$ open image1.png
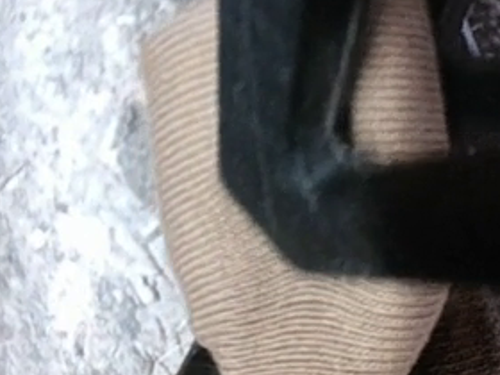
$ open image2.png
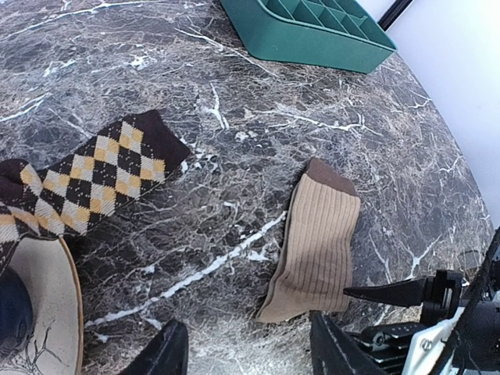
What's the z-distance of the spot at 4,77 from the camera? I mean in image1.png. 9.5 centimetres
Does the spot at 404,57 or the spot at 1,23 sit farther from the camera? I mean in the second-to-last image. The spot at 1,23
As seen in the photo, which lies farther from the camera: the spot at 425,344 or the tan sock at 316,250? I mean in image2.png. The tan sock at 316,250
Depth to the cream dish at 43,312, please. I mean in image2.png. 14.8 centimetres
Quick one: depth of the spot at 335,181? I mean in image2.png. 30.4 centimetres
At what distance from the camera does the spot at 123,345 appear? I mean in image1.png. 10.2 centimetres
